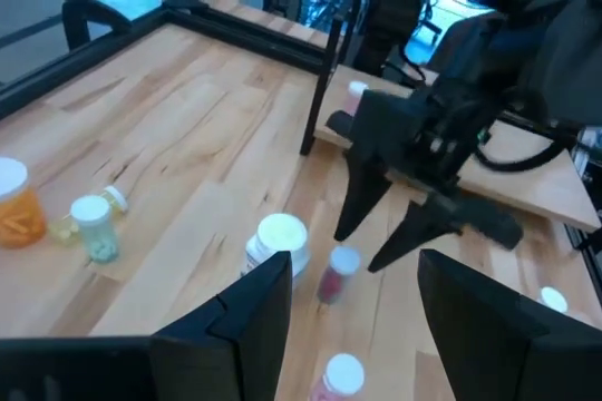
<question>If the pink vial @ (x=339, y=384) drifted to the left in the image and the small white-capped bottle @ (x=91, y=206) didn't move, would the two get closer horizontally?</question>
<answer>yes</answer>
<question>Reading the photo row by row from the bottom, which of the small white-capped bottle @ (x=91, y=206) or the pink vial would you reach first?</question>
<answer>the pink vial</answer>
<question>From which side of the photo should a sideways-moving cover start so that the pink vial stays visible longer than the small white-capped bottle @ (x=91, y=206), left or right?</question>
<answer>left</answer>
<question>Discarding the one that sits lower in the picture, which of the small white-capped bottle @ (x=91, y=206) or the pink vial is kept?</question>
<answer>the small white-capped bottle</answer>
